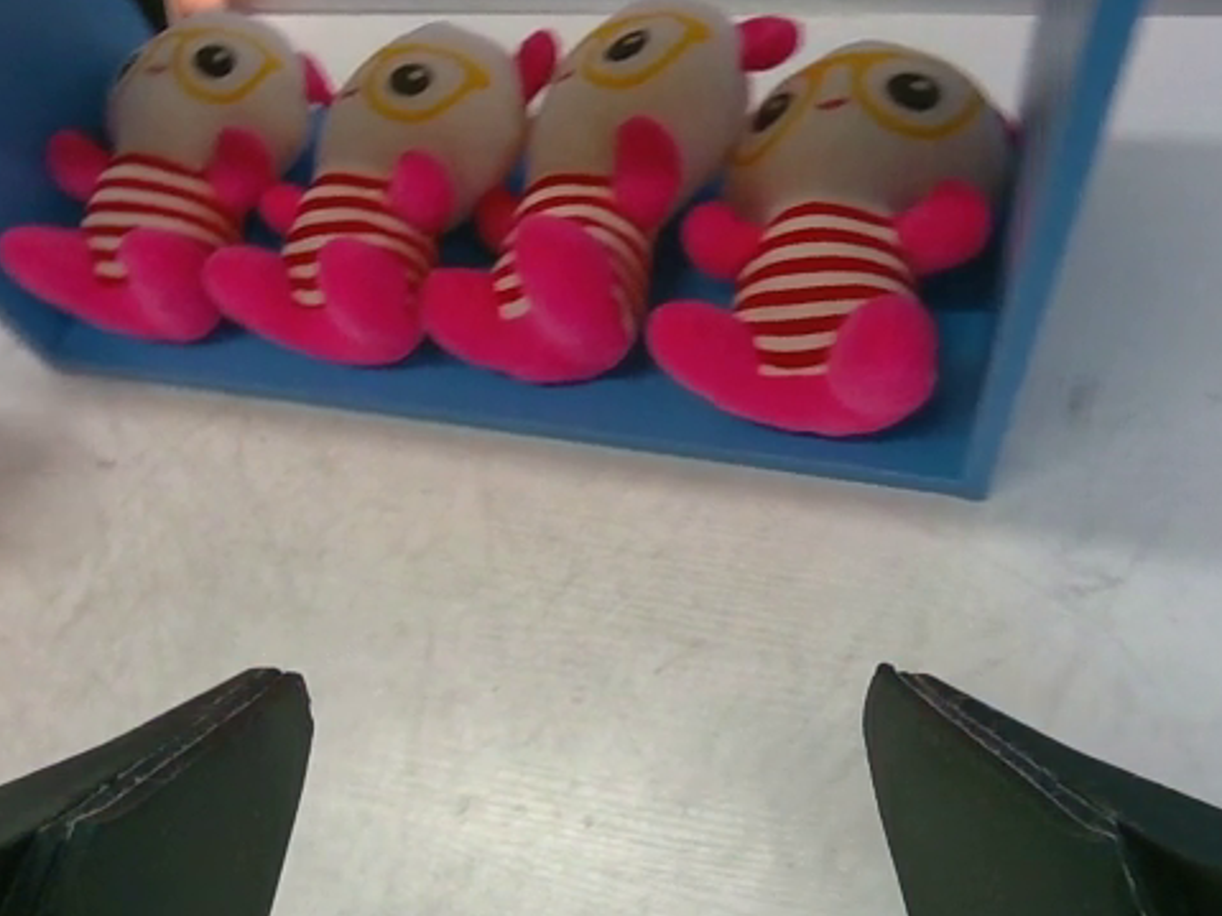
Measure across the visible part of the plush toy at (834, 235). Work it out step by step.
Real span: about 16.8 cm
Endpoints: (765, 422), (904, 49)
Apparent span = sqrt((904 - 765)^2 + (422 - 49)^2) = 398 px
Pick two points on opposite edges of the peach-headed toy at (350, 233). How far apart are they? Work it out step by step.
Real span: about 17.3 cm
Endpoints: (289, 347), (462, 29)
Apparent span = sqrt((462 - 289)^2 + (347 - 29)^2) = 362 px
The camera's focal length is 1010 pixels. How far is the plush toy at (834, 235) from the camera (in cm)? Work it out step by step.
Depth = focal length * real span / apparent span = 1010 * 16.8 / 398 = 42.6 cm
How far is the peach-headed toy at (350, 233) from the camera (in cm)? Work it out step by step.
Depth = focal length * real span / apparent span = 1010 * 17.3 / 362 = 48.3 cm
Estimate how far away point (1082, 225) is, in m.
0.48
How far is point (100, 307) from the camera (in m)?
0.51
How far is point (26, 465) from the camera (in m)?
0.54
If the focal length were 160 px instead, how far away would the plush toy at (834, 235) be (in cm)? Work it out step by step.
Depth = focal length * real span / apparent span = 160 * 16.8 / 398 = 6.8 cm
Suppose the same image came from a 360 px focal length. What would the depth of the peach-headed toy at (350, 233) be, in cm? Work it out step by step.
Depth = focal length * real span / apparent span = 360 * 17.3 / 362 = 17.2 cm
